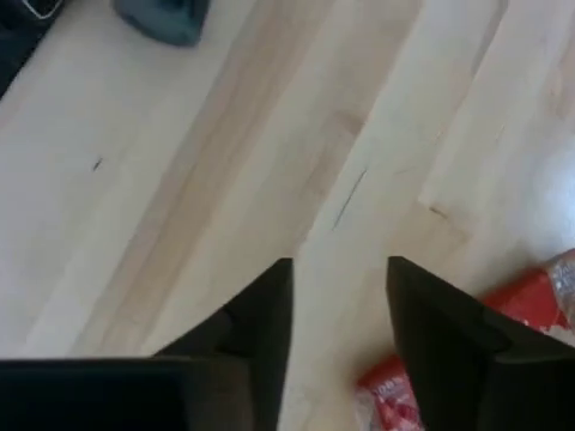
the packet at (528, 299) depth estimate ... 8 in
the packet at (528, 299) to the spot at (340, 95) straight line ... 6 in
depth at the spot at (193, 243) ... 7 in
